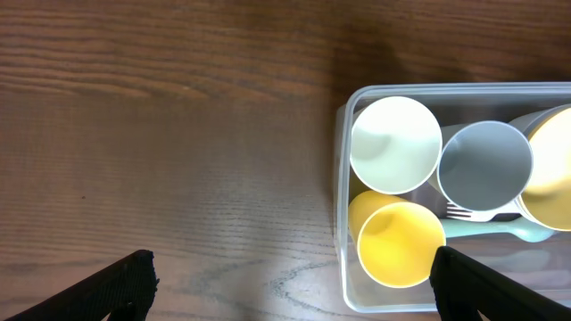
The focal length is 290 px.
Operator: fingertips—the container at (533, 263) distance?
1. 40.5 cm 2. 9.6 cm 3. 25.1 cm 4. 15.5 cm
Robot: 1. 40.5 cm
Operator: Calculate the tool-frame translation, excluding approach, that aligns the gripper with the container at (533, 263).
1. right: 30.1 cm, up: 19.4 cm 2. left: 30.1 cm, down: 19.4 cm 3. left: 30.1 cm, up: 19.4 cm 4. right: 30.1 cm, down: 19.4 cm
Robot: 4. right: 30.1 cm, down: 19.4 cm
